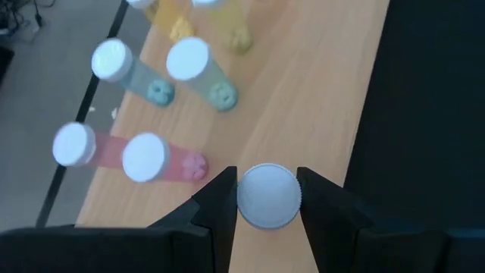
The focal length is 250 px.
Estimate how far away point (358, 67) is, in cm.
17.3
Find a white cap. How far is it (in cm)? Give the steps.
Location: (268, 186)
Endpoints: (269, 163), (269, 228)
Size in pixels = 228 − 163 = 65 px
Physical size ≈ 2.5 cm
Depth = focal length × physical size / size in pixels = 250 × 2.5 / 65 = 9.6 cm
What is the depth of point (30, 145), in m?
1.50
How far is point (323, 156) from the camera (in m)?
0.17
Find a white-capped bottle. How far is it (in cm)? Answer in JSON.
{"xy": [118, 68], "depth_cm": 14.6}
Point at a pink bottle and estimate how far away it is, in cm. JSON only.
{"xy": [152, 160], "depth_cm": 13.1}
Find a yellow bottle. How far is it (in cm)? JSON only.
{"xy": [165, 16], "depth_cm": 18.1}
